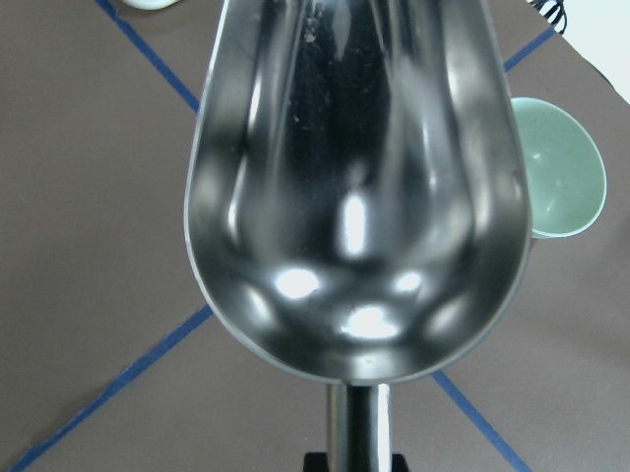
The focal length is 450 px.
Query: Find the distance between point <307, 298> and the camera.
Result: About 5.3 inches.
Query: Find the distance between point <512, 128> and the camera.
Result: About 5.9 inches.
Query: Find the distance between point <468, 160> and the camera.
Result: About 5.7 inches.
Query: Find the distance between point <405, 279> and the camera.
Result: About 5.5 inches.
